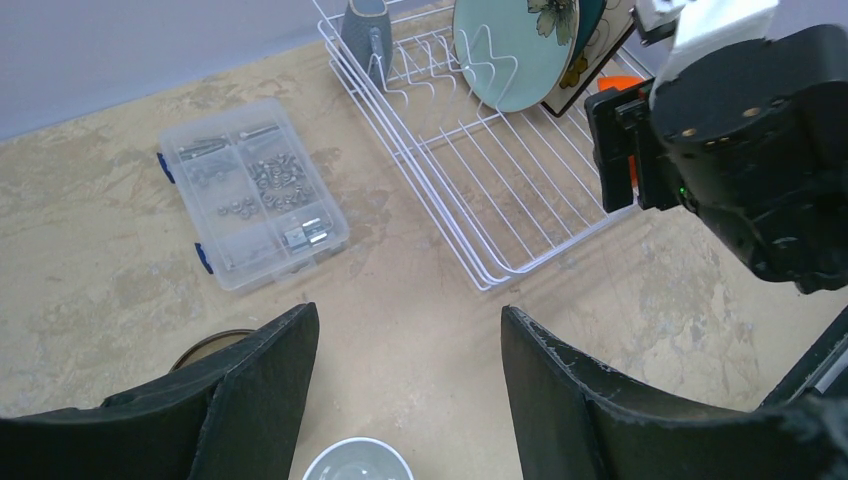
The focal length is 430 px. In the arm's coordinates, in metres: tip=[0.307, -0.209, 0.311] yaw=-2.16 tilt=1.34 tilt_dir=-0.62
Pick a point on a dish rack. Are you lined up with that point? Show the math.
Dish rack: pixel (499, 170)
Going straight down, the gripper lands at: (377, 418)
Gap right in the picture: about 0.140 m
Gap up in the picture: about 0.302 m
Picture right, in the arm's axes = (cos(yaw), sin(yaw)) = (cos(-2.16), sin(-2.16)) = (-0.556, -0.831)
Picture up, in the arm's axes = (-sin(yaw), cos(yaw)) = (0.831, -0.556)
Move = gap right * picture right + gap up * picture up = 0.140 * (-0.556, -0.831) + 0.302 * (0.831, -0.556) = (0.173, -0.284) m
Target = tip + move = (0.307, -0.209) + (0.173, -0.284) = (0.480, -0.493) m
Distance to move = sqrt(0.173^2 + (-0.284)^2) = 0.333 m
Lined up (within 0.02 m)? 0.333 >= 0.02, so no
